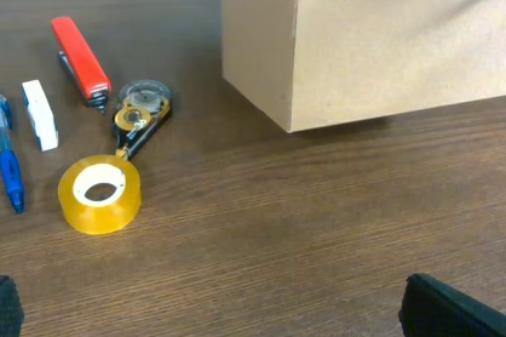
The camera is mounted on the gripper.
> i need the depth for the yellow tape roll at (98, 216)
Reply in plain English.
I'd estimate 25.0 centimeters.
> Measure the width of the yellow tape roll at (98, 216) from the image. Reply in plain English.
It measures about 5.1 centimeters.
